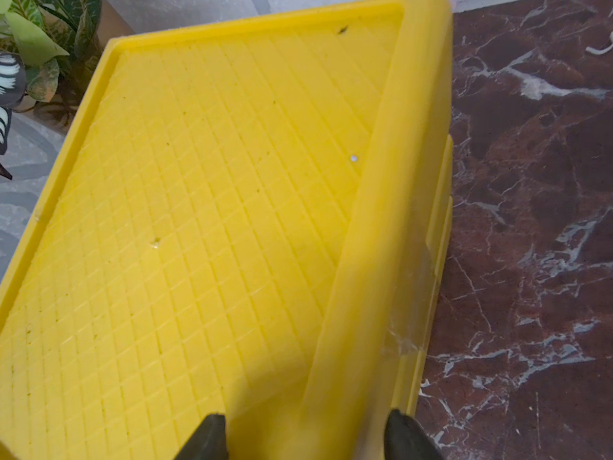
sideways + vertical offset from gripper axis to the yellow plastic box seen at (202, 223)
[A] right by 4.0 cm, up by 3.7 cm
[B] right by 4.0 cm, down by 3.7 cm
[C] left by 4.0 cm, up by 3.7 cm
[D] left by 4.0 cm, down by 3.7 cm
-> [C]
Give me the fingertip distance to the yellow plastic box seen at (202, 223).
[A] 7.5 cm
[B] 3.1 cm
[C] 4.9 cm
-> [A]
